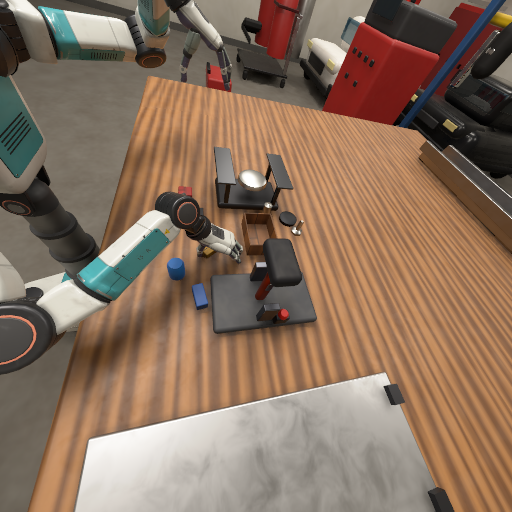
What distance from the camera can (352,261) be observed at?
0.767m

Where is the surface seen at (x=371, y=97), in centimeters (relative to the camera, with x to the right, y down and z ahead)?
(141.6, -194.4, 251.7)

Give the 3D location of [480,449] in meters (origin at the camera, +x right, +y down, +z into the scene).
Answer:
(0.559, 0.481, 0.511)

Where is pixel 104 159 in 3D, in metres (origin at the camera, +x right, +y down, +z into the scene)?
(-1.491, -0.950, 2.020)

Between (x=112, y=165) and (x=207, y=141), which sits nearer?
(x=207, y=141)

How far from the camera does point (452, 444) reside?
0.503 meters

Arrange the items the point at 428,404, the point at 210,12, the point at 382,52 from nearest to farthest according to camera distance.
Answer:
the point at 428,404
the point at 382,52
the point at 210,12

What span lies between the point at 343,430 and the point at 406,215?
992 millimetres

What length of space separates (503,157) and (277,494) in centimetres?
579.0

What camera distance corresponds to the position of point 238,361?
0.496 m

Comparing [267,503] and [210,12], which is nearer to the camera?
[267,503]

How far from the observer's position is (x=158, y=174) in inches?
30.98

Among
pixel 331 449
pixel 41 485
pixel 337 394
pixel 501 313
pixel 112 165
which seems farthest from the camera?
pixel 112 165

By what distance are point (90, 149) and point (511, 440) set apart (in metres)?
3.179

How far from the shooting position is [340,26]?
5.347 metres

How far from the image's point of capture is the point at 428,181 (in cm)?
130.5

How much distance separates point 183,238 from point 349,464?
68.7cm

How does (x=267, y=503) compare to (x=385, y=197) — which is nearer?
(x=267, y=503)

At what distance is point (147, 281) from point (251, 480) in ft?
1.578

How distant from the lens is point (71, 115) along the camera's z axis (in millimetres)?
2276

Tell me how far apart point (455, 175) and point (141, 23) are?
1644 mm

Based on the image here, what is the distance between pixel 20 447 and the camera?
921 mm

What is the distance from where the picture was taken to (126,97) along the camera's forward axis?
274.1 cm
